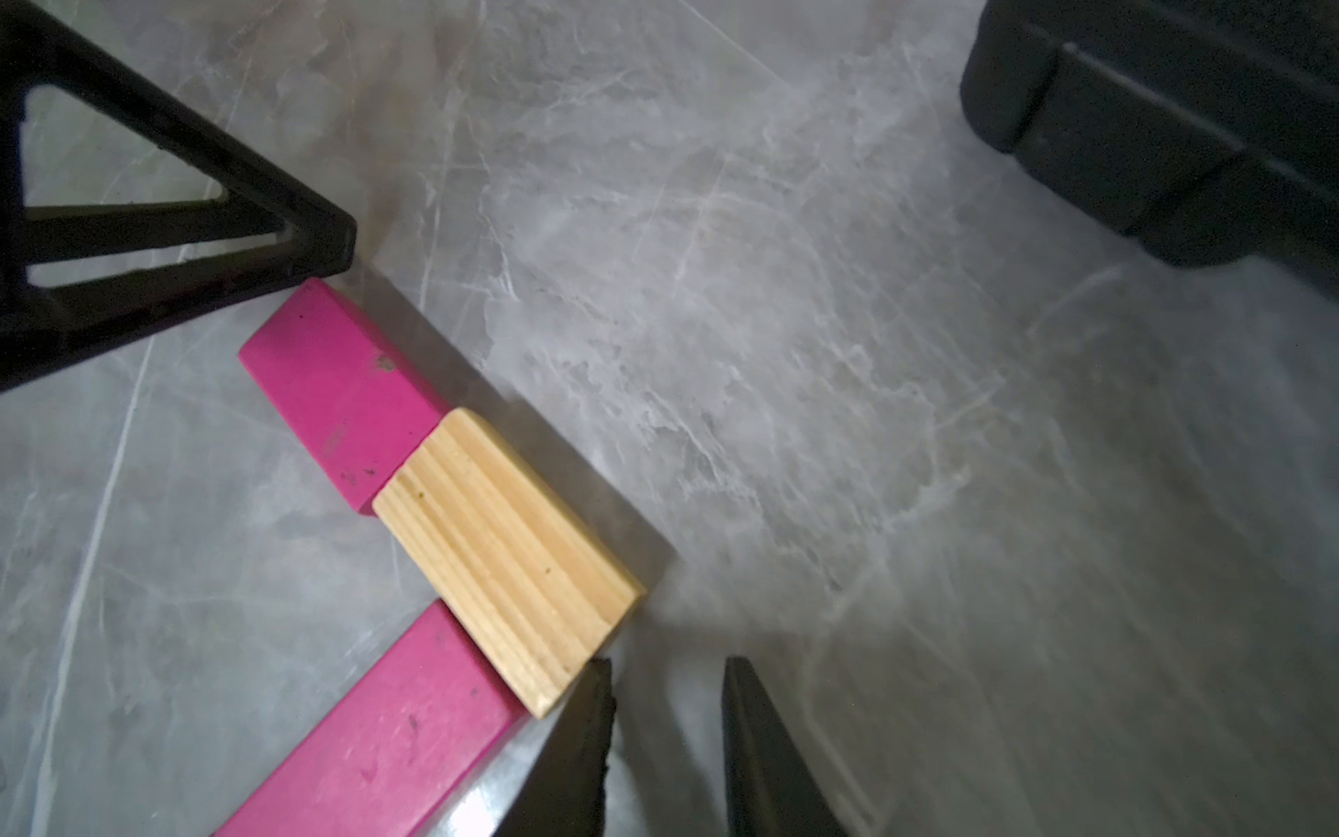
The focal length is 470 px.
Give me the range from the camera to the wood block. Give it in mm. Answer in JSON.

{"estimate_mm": 100}

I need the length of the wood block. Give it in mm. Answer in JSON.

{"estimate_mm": 59}

